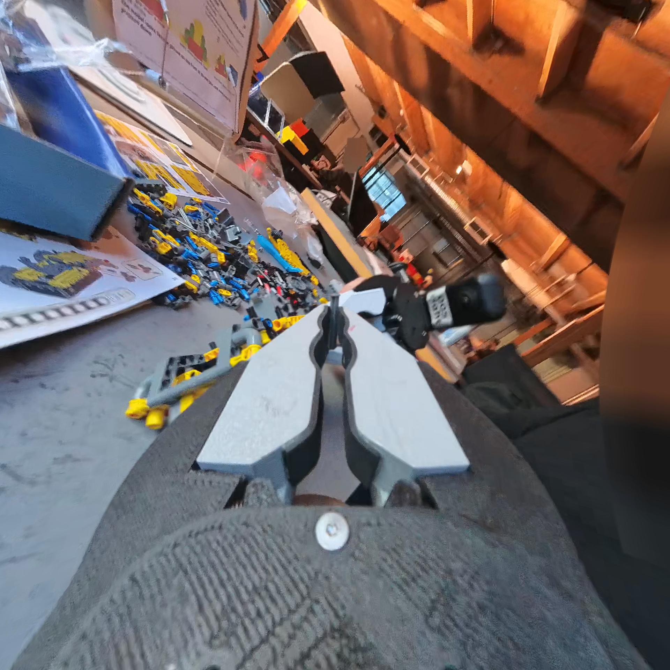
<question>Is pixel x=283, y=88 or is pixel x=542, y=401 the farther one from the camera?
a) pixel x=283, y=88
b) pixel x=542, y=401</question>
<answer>a</answer>
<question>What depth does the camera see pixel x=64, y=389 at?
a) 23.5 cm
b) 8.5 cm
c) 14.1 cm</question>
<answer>c</answer>
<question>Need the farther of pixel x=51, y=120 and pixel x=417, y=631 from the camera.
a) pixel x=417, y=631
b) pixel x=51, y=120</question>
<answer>b</answer>
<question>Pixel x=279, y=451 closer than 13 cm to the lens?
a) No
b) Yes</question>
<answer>b</answer>
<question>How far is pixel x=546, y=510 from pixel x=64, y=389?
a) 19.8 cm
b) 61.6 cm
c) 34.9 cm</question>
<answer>a</answer>
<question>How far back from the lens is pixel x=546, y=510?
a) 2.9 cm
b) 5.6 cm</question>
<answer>b</answer>
